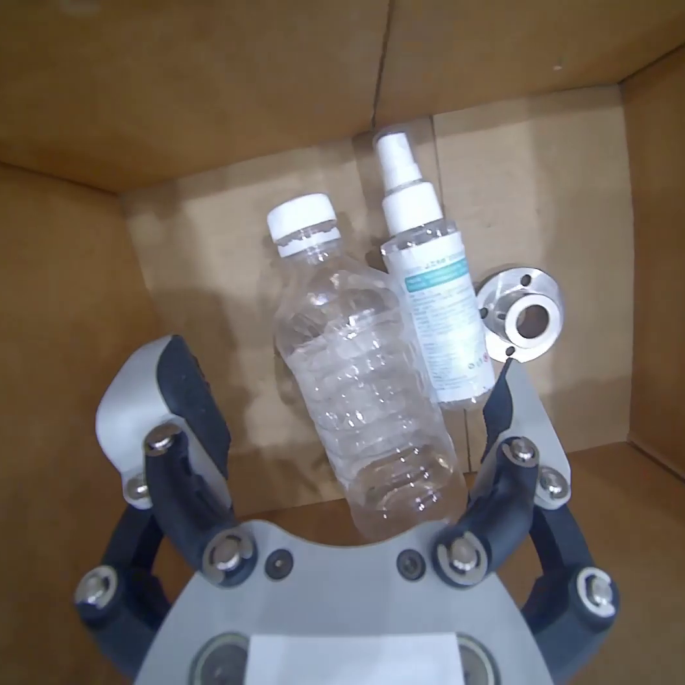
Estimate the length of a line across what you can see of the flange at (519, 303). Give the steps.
Physical span ≈ 5.4 cm
Endpoints: (512, 268), (531, 360)
Span in pixels = √((531 - 512)² + (360 - 268)²) = 94 px
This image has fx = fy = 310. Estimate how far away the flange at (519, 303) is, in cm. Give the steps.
Depth = focal length · physical span / span in pixels = 310 · 5.4 / 94 = 17.8 cm
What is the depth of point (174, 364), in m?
0.099
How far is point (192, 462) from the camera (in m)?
0.081
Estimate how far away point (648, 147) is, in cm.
13.3
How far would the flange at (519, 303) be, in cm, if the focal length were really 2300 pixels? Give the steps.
Depth = focal length · physical span / span in pixels = 2300 · 5.4 / 94 = 132.1 cm
